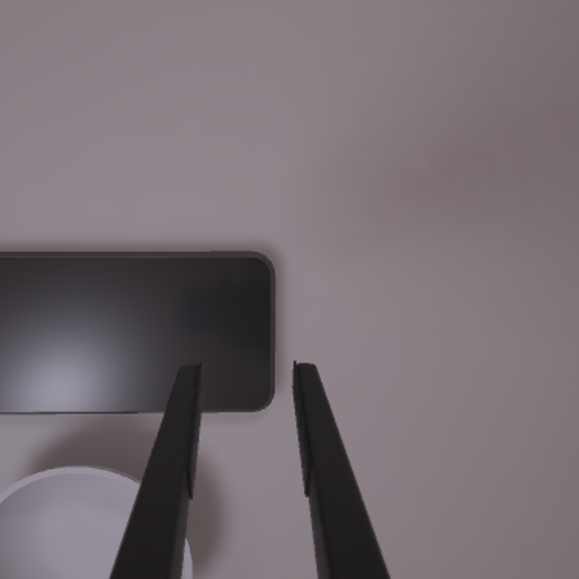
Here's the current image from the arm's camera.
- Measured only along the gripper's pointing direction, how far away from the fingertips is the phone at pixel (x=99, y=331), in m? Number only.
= 0.069
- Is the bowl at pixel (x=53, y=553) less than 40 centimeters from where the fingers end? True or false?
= True
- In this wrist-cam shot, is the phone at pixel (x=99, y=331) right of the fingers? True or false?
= False
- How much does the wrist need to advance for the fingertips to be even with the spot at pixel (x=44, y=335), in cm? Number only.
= 6.9
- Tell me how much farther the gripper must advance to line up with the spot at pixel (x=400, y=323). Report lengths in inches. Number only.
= 3.0
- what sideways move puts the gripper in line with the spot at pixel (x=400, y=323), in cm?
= right 7.1
